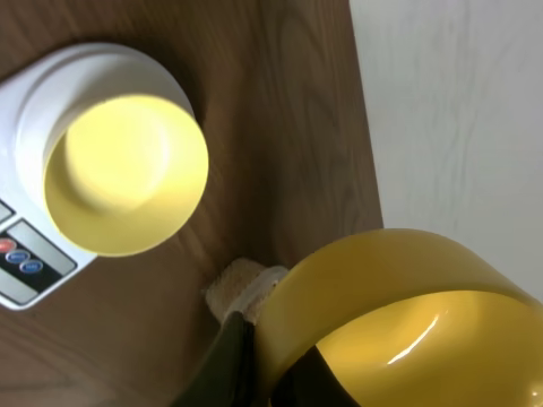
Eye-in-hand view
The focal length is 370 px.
In terms of distance from the camera, by what margin does the spot at pixel column 527, row 19 exceed the spot at pixel column 28, row 83? (in cm) Format: JSON
=> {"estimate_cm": 10.0}
In terms of distance from the camera, by what margin does the spot at pixel column 181, row 328 exceed the spot at pixel column 163, row 20? (in cm) Format: JSON
=> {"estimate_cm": 17.9}
In terms of distance from the camera, by what margin does the pale wall at column 487, row 113 exceed the spot at pixel column 296, row 341? (in cm) Format: JSON
=> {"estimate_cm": 36.7}
